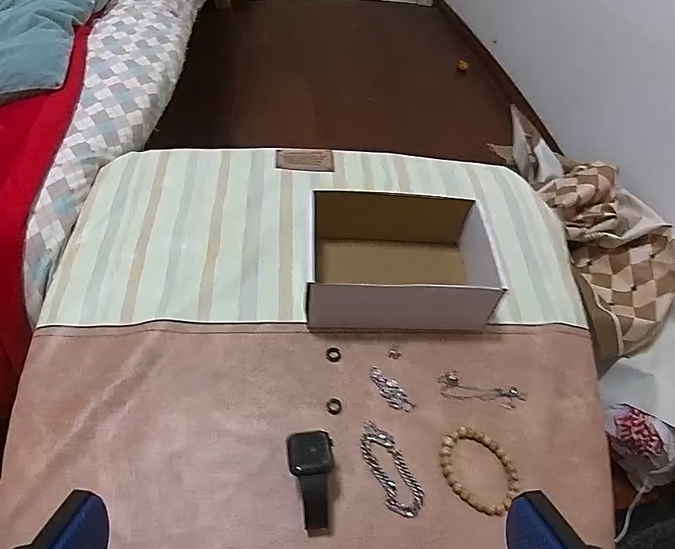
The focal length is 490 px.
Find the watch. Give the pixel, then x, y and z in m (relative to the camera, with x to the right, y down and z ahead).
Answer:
(311, 472), at (-0.018, 0.144, 0.332)

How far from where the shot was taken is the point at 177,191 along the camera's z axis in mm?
574

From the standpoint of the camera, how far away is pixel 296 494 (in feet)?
1.19

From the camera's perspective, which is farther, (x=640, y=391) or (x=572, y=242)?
(x=572, y=242)

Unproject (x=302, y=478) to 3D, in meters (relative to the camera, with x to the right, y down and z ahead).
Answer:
(-0.025, 0.149, 0.331)

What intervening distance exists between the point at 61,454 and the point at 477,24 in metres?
2.18

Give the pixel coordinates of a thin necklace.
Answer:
[483,389]

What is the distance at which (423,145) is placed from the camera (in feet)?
4.78

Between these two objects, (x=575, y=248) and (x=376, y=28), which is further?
(x=376, y=28)

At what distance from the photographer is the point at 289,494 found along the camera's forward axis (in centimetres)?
36.3

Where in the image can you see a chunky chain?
[392,468]

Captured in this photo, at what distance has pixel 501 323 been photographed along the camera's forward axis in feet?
1.61

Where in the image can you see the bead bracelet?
(479, 470)

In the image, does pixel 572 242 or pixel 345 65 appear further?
pixel 345 65

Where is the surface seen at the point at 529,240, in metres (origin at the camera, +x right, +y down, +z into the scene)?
(0.239, -0.049, 0.572)

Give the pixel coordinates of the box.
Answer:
[404,259]

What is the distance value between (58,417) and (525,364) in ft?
1.51

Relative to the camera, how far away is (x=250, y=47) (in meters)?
1.81

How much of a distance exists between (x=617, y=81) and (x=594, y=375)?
0.99m

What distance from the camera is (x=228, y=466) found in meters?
0.37

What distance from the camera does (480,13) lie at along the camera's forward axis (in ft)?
6.05

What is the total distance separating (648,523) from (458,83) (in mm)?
1599
